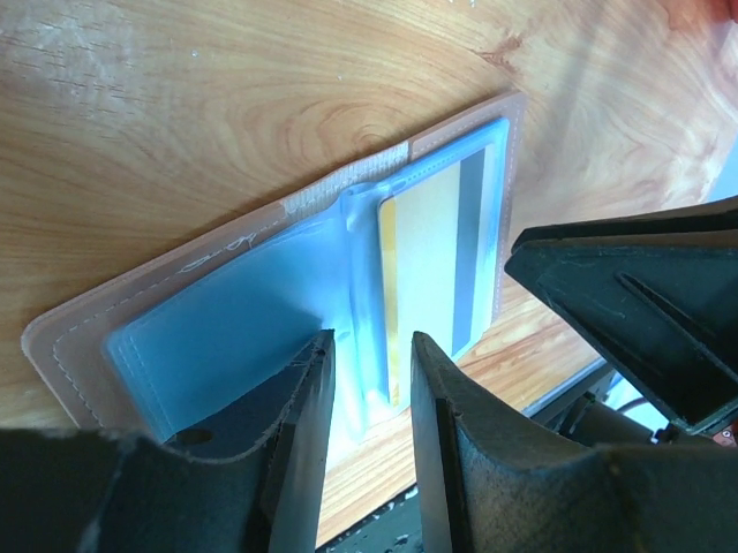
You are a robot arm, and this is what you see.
1. How far off is the surface at (396, 184) from whoever took this picture?
a. 15 cm
b. 8 cm
a
2. Could you estimate how far the surface at (77, 173) is from the camera?
a. 4 cm
b. 9 cm
b
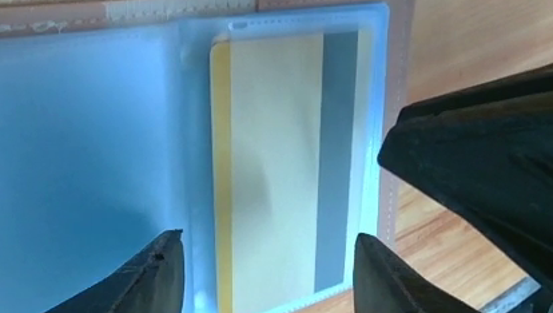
3. How far off is the surface at (461, 258) from whoever took this picture?
a. 26 cm
b. 57 cm
a
4. Could you estimate how far the surface at (400, 268) is from the camera?
a. 6 cm
b. 8 cm
c. 12 cm
d. 4 cm
c
